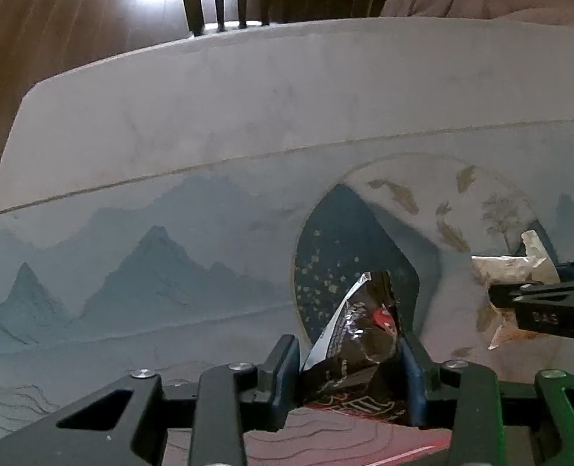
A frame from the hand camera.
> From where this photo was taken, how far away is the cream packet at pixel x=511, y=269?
11.5 in
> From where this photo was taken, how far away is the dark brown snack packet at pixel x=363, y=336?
5.2 in
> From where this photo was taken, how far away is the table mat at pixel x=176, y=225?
14.5 in
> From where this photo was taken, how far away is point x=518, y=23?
19.7 in
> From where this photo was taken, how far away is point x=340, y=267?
13.8 in
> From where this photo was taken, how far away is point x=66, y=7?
67.5 in
